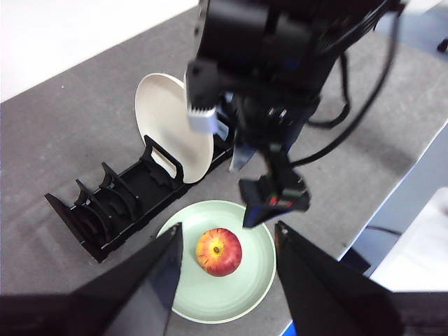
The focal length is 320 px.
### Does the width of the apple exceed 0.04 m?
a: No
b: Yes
b

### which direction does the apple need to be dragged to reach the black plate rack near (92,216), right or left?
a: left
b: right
a

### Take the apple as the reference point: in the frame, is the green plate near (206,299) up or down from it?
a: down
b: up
a

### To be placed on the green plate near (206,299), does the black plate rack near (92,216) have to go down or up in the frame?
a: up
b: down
b

